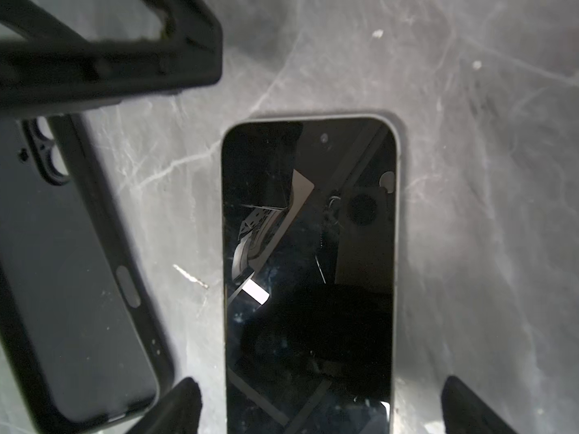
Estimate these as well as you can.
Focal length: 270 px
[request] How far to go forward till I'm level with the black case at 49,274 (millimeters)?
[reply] 52 millimeters
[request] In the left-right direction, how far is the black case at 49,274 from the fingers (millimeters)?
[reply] 131 millimeters left
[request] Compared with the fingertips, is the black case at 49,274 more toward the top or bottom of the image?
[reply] top
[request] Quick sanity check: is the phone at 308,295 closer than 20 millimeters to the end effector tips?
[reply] no
